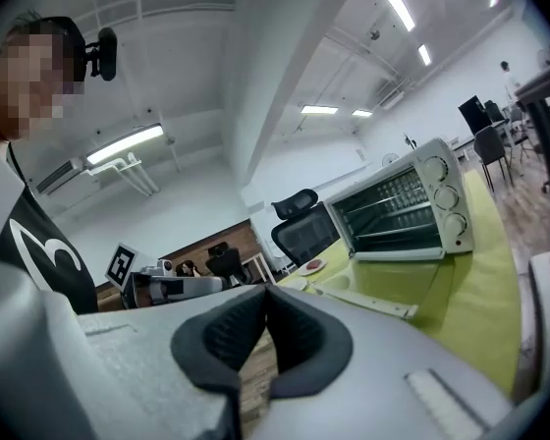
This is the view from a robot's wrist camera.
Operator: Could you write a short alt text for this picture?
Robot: A wide-angle view past a gripper's dark fingertips shows a white toaster oven on a yellow-green surface in a large white room.
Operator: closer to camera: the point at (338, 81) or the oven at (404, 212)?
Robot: The oven at (404, 212)
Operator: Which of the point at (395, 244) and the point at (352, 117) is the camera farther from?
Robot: The point at (352, 117)
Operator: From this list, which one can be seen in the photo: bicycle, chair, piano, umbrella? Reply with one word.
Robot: Chair
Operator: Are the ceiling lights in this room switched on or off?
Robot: The ceiling lights are switched on.
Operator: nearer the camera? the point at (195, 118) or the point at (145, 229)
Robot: The point at (195, 118)
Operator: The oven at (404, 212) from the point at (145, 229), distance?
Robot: Roughly 379 centimeters
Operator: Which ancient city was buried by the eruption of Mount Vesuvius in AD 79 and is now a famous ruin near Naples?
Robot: Pompeii
